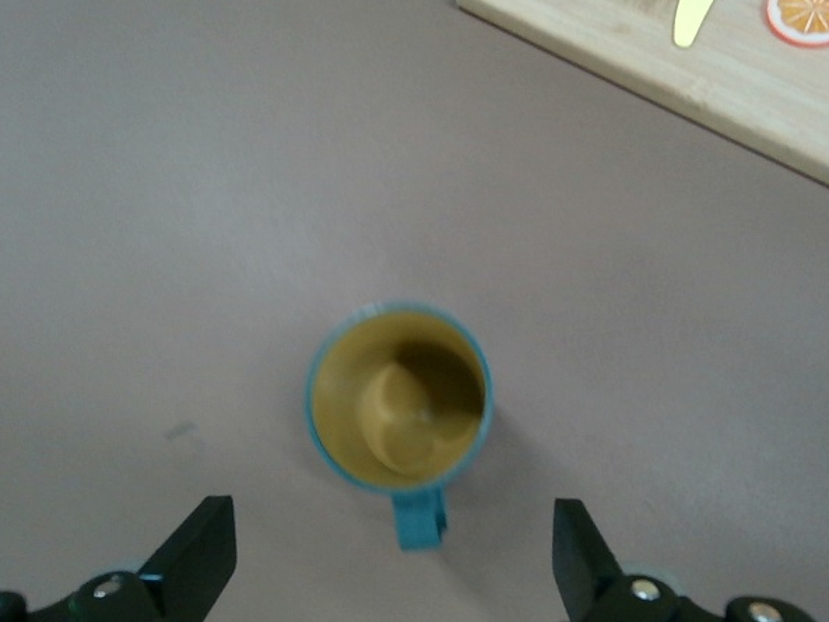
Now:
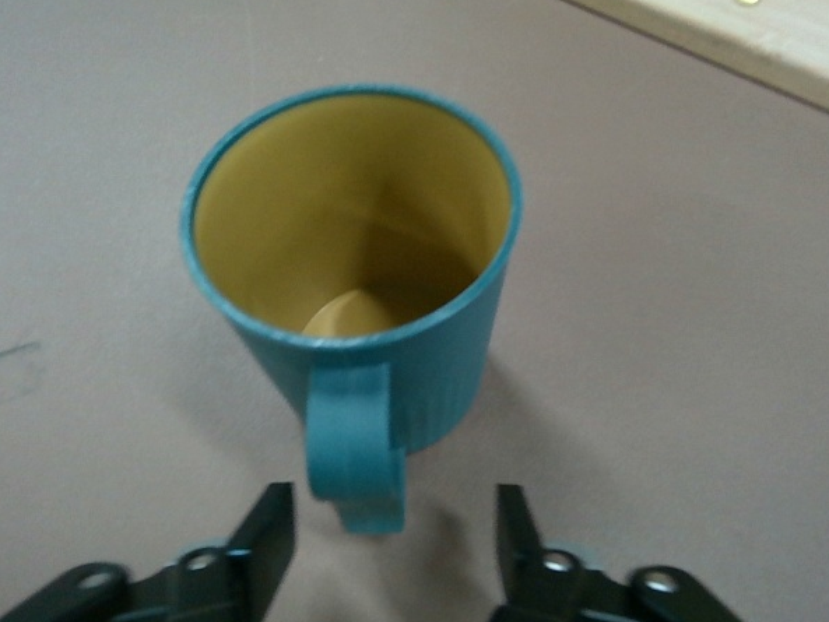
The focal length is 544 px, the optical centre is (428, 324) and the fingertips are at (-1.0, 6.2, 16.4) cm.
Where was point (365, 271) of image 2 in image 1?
[399, 356]
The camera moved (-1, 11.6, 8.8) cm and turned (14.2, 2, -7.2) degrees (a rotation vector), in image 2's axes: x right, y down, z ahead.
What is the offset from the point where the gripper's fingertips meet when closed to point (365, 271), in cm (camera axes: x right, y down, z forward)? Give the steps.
Same point in image 1: (399, 356)
Lens distortion: small
Without the rotation = (399, 356) rotated by (-14.2, -2, 7.2) degrees = (365, 491)
Shift in y = 491 - 271 = 220 px
Pixels from centre = 491 - 324 = 167 px
Depth = (focal length * move down - pixels from centre * move ahead) / shift = (544 * 11.6 - 167 * 8.8) / 220 = (6310.4 - 1469.6) / 220 = 4840.8 / 220 = 22.0 cm
Right of the camera = (x - centre x) * depth / focal length = (365 - 428) * 22.0 / 544 = -2.5 cm
Down from the camera = (y - centre y) * depth / focal length = (271 - 324) * 22.0 / 544 = -2.1 cm
From the fingertips = (right, down, depth) - fingertips = (-2.5, -2.1, 22.0) - (-1.0, 6.2, 16.4) = (-1.5, -8.3, 5.6) cm
Between the fingers? no
